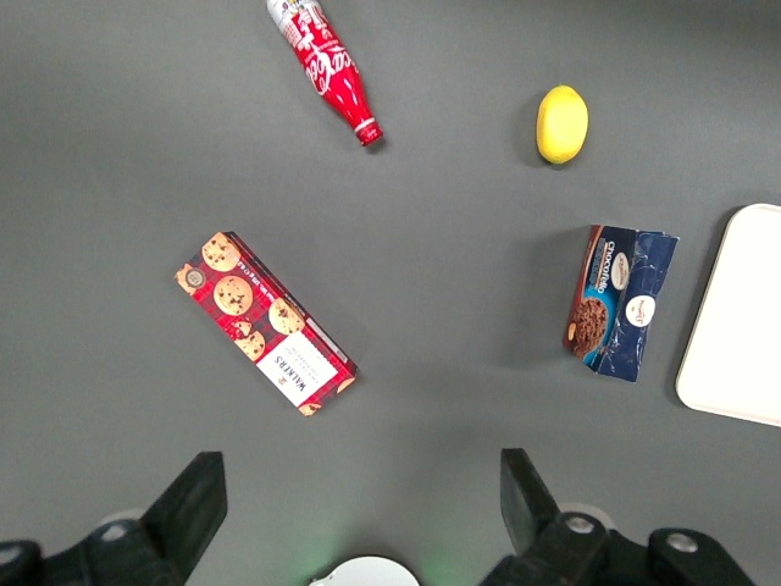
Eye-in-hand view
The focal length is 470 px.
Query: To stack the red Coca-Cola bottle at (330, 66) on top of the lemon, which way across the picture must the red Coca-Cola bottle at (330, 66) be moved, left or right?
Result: right
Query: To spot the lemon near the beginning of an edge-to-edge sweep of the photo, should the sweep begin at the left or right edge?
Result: right
